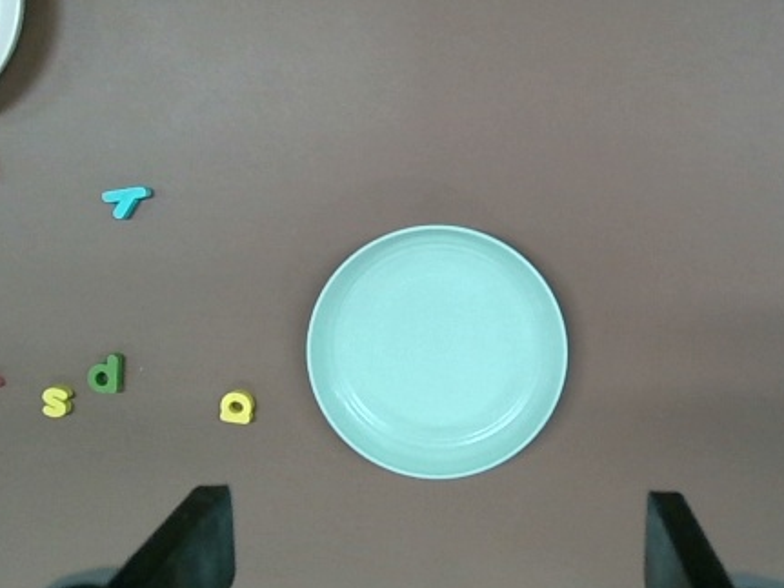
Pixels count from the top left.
Projected onto the approach axis, the distance from the fingertips to the green plate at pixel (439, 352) comes to 38.9cm.
Relative to the jaws, the side-to-side position of the green plate is 2.7cm left.
